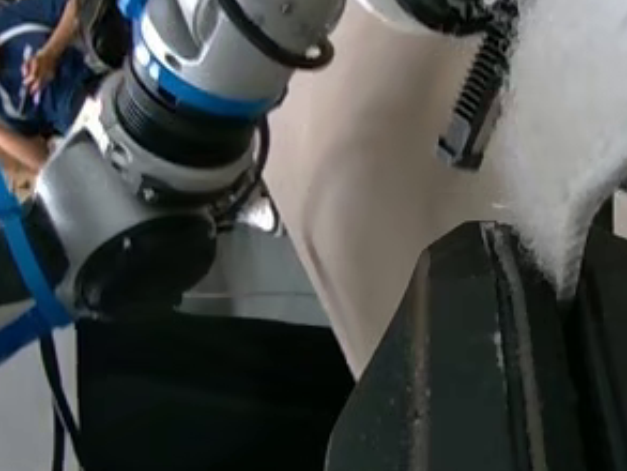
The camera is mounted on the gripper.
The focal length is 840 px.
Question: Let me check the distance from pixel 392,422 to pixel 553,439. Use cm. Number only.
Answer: 1.2

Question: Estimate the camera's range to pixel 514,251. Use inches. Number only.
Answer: 3.0

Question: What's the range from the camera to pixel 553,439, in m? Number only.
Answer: 0.061

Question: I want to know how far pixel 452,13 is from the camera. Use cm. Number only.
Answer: 21.6

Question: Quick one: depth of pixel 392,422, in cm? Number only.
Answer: 6.3

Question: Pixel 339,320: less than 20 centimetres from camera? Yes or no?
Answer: No.

